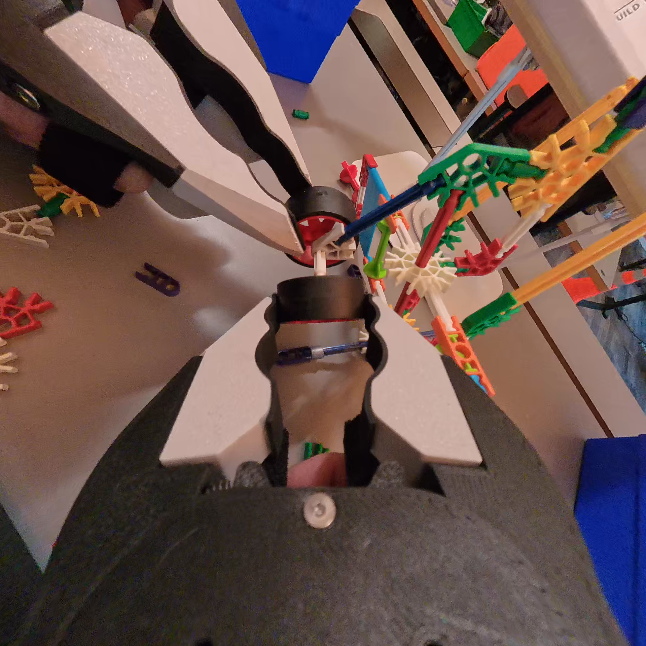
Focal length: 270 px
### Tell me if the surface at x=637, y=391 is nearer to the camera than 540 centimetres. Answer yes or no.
Yes.

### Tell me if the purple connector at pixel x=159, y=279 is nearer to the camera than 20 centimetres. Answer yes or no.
Yes.

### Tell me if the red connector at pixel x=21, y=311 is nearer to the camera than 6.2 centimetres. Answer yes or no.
No.

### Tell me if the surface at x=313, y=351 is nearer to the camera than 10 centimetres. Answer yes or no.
No.

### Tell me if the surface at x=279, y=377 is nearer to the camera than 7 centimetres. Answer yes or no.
No.

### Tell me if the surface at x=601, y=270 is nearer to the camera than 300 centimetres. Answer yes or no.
Yes.

